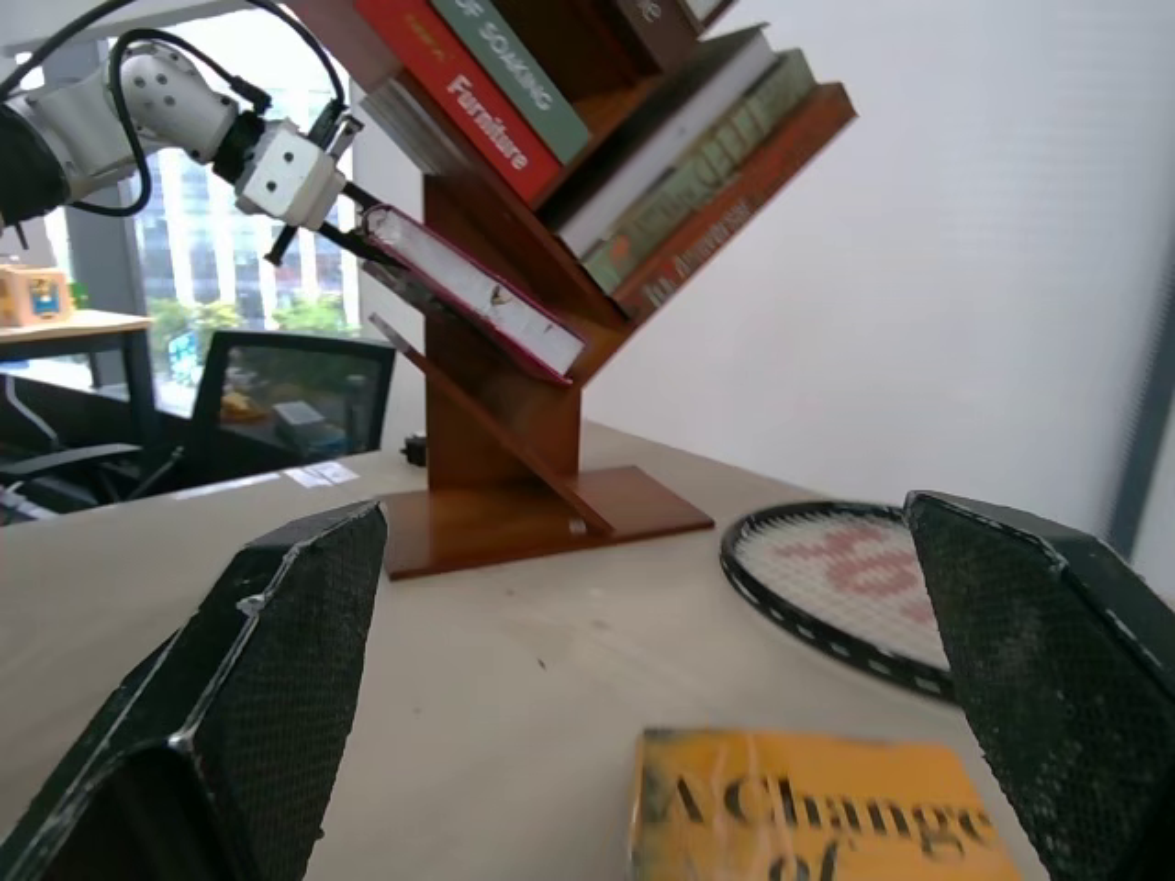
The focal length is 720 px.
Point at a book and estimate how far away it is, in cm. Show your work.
Pixel: (731, 806)
Endpoints: (634, 804), (983, 804)
Apparent size = 983 - 634 = 349 px
Actual size: about 15.2 cm
Distance from the camera = focal length * actual size / apparent size = 720 * 15.2 / 349 = 31.4 cm
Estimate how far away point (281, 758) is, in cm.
6.9
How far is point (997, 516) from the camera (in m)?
0.08
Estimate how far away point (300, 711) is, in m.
0.07
